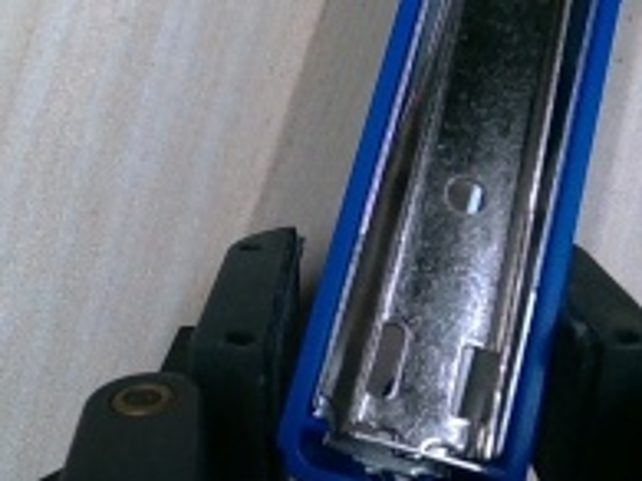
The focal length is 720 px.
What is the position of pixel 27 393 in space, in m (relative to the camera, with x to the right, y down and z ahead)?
(-0.044, 0.023, 0.109)

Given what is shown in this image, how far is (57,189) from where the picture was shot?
0.116 m

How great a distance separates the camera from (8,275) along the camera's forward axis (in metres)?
0.113

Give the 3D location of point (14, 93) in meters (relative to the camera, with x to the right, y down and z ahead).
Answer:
(-0.049, -0.023, 0.119)

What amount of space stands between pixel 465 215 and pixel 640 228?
0.049 m

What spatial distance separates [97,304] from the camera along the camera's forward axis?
11.2cm

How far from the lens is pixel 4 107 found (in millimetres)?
118

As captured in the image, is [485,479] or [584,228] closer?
[485,479]

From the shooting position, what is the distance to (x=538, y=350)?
7.7 centimetres

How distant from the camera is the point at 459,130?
8.5 cm

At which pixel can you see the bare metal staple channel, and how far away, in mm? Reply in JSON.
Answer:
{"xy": [469, 205], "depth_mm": 83}

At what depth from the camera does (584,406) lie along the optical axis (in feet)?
0.243

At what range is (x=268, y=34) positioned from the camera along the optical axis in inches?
4.80

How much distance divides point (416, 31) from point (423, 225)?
0.024 metres

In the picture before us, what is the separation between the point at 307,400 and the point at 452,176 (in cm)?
3.1

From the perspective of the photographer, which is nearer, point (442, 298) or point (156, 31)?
point (442, 298)

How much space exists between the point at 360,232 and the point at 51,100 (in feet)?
0.211
